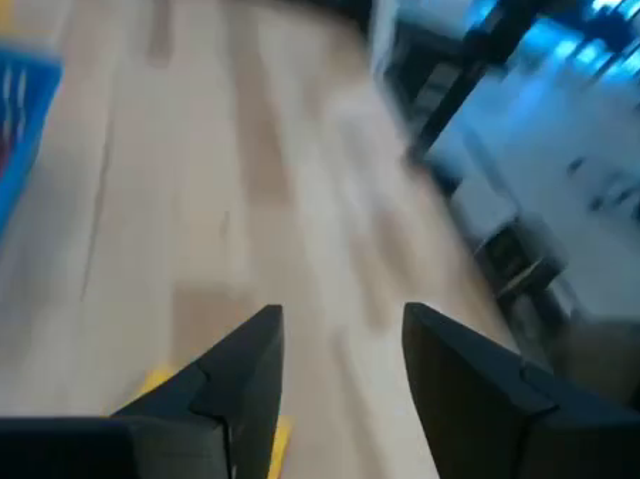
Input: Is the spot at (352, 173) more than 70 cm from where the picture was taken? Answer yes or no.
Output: no
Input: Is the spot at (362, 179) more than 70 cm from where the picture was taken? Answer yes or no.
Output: no
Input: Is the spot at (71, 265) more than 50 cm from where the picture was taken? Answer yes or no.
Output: no
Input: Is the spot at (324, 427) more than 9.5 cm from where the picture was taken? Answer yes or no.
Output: yes
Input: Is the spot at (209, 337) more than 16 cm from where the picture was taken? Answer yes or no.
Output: yes
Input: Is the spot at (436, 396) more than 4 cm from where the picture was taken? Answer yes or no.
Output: yes
